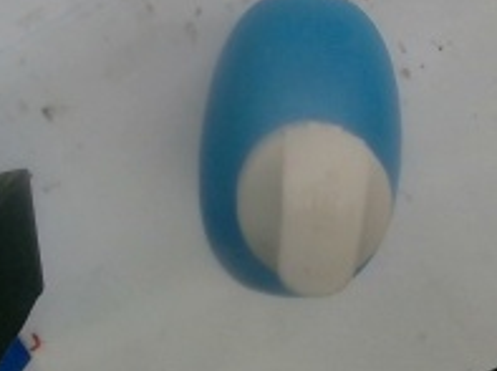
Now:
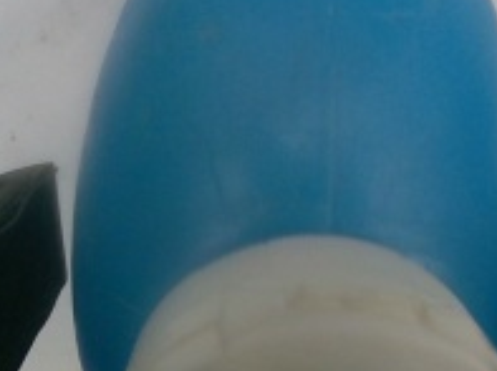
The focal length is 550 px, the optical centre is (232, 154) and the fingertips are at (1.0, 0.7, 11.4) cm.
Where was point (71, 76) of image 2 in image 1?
[127, 102]
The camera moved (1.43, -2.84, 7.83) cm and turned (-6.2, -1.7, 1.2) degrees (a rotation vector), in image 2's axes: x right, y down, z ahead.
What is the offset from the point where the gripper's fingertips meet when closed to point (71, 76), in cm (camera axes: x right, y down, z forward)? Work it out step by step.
Match in image 1: (127, 102)
Lens distortion: small
With the camera's turn undone = (127, 102) rotated by (6.2, 1.7, -1.2) degrees = (141, 44)
Parallax in x = 141 - 71 = 70 px
Pixels from centre = 141 - 232 = -91 px
Depth = (focal length * move right - pixels from centre * move ahead) / parallax = (550 * 1.43 - (-91) * 7.83) / 70 = (786.5 - (-712.53)) / 70 = 1499.03 / 70 = 21.4 cm
Right of the camera = (x - centre x) * depth / focal length = (71 - 232) * 21.4 / 550 = -6.3 cm
Down from the camera = (y - centre y) * depth / focal length = (76 - 154) * 21.4 / 550 = -3.0 cm
From the fingertips = (right, down, depth) - fingertips = (-6.3, -3.0, 21.4) - (1.0, 0.7, 11.4) = (-7.3, -3.7, 10.0) cm
Between the fingers? no
